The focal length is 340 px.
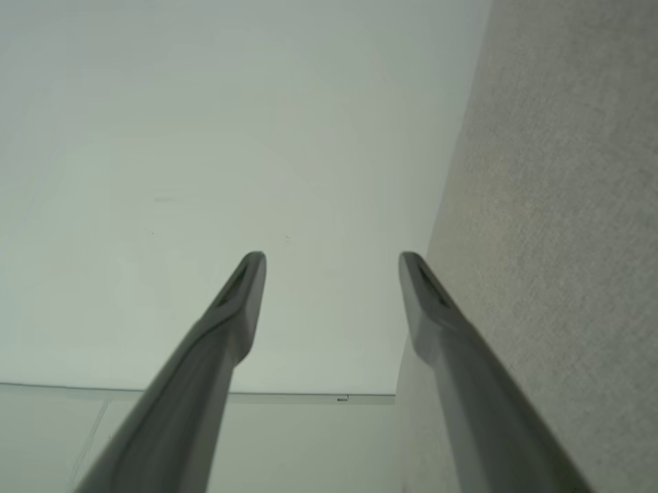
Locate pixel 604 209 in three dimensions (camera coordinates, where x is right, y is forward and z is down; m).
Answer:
(0.139, 0.165, -0.019)

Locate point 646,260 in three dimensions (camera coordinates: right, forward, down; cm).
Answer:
(14.1, 14.3, 0.6)

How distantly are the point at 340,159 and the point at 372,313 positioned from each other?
1.411 feet

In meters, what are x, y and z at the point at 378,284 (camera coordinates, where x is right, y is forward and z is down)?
(0.119, 0.808, 0.091)

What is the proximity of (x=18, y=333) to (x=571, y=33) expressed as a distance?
1.406 m

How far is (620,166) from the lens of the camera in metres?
0.156

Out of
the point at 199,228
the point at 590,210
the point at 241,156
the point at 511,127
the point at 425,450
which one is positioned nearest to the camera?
the point at 590,210

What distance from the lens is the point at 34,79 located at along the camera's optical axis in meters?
0.547

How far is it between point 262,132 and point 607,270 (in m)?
0.546

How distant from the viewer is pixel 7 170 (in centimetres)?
64.9

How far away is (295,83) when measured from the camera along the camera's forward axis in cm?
54.1

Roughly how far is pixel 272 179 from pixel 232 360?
1.951 feet

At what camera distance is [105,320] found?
922 mm

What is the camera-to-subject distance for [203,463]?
0.062m

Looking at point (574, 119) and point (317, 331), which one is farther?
point (317, 331)

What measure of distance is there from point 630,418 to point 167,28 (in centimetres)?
67.3

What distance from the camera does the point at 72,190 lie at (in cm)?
67.5

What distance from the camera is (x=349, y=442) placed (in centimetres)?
103.6

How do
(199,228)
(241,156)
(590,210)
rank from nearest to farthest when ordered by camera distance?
(590,210)
(241,156)
(199,228)

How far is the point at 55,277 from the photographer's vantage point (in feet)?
2.712

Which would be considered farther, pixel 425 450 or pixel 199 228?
pixel 199 228

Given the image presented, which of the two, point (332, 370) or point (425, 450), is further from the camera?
point (332, 370)

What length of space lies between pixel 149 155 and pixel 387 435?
1.019m
